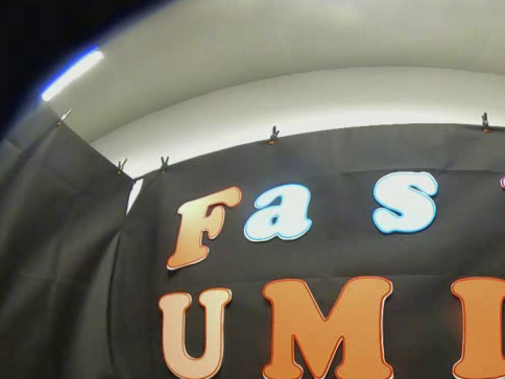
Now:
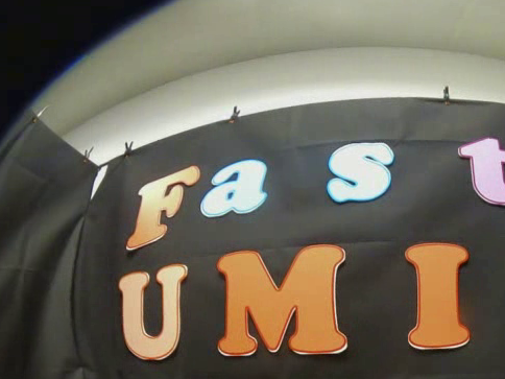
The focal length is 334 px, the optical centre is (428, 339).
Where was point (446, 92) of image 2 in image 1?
[484, 118]
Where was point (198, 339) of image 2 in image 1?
[242, 364]
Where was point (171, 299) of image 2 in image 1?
[214, 322]
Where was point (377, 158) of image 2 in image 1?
[421, 188]
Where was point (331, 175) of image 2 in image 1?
[376, 205]
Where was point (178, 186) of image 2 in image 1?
[220, 207]
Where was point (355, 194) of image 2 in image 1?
[401, 225]
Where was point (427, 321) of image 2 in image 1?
[471, 353]
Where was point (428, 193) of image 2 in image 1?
[472, 226]
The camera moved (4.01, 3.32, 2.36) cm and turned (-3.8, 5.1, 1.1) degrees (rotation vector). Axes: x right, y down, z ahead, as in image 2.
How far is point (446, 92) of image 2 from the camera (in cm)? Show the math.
Match in image 1: (484, 118)
Lens distortion: too large to triangulate
Estimated depth ≈ 88.3 cm
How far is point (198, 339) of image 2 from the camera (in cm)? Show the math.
Match in image 1: (242, 364)
Lens distortion: too large to triangulate
Estimated depth ≈ 75.3 cm
